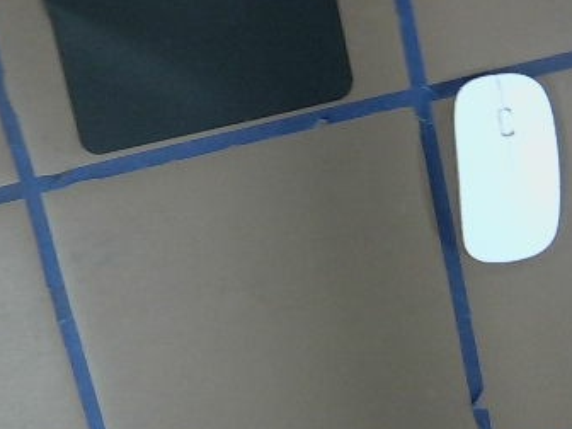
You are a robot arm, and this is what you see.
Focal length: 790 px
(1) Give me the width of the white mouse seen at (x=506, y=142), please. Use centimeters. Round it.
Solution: about 6 centimeters
